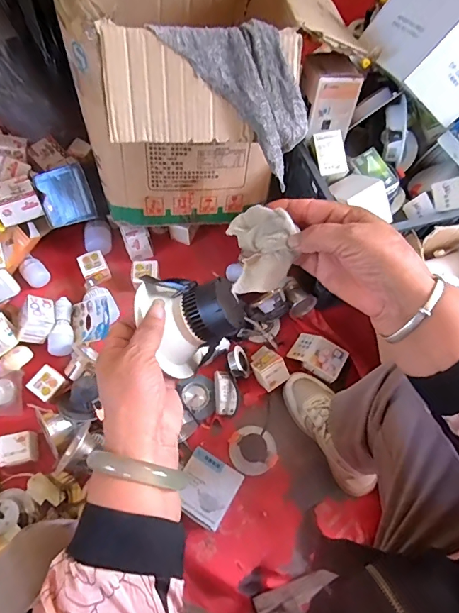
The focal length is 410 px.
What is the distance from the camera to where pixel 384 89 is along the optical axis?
2.500 ft

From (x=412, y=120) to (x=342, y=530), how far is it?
2.645 feet

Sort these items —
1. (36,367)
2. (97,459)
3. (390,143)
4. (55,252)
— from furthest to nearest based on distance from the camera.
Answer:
(55,252) → (36,367) → (390,143) → (97,459)

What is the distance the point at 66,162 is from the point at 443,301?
993 millimetres

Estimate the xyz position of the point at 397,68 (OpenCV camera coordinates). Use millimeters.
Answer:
(276, -392, 678)

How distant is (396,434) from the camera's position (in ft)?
1.406

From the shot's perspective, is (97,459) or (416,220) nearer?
(97,459)

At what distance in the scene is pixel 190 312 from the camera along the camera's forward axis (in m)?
0.368

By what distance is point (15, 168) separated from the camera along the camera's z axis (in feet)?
2.891

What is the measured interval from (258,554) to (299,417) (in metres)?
0.246

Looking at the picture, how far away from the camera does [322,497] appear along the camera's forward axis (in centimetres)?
76.9

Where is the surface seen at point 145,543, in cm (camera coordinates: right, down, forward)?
(-5.6, 15.9, 27.6)

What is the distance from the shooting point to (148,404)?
0.999ft

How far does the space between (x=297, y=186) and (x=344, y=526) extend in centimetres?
65.7

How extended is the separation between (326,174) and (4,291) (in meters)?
0.694

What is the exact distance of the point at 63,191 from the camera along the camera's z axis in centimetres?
86.2

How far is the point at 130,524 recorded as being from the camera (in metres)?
0.279

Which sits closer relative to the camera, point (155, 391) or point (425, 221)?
point (155, 391)

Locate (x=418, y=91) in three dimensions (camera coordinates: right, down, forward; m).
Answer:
(0.309, -0.352, 0.674)

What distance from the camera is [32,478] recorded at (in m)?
0.734

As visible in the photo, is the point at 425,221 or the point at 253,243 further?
the point at 425,221

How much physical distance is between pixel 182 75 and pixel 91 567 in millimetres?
607

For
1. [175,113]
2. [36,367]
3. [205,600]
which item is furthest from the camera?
[36,367]
